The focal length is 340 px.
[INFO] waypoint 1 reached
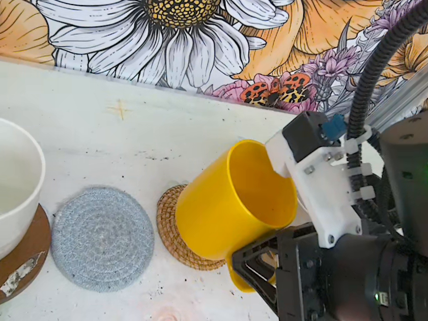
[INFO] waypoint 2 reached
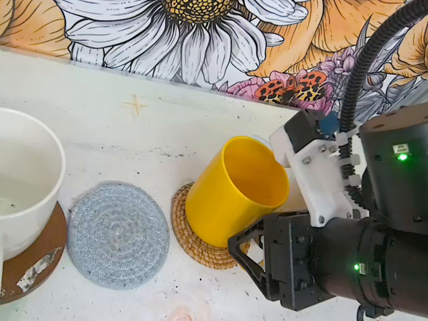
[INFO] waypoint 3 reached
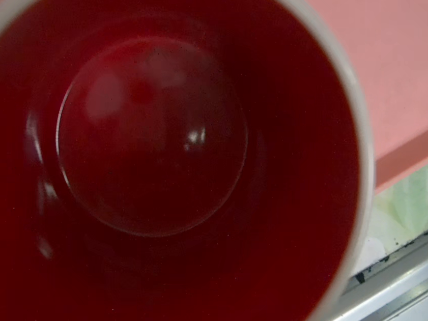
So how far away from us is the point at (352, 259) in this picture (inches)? 2.9 inches
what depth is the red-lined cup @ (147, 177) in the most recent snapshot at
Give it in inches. 5.4 inches
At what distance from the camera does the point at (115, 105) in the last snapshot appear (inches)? 5.2 inches
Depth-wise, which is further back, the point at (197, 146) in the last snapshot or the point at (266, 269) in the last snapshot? The point at (197, 146) in the last snapshot
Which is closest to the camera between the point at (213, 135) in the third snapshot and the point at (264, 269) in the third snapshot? The point at (264, 269) in the third snapshot
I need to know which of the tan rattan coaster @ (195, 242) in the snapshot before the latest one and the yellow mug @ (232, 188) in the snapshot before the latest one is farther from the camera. The tan rattan coaster
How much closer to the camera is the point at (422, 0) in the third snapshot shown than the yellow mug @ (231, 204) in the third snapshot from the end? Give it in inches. 5.6 inches
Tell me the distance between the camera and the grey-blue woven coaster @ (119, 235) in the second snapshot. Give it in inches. 13.6 inches
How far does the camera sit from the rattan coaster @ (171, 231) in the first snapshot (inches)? 15.5 inches
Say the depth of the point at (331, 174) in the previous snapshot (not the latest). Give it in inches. 11.1 inches
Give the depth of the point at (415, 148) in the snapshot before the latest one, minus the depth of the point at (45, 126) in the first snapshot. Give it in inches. -8.5 inches
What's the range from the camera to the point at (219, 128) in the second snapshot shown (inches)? 20.6 inches
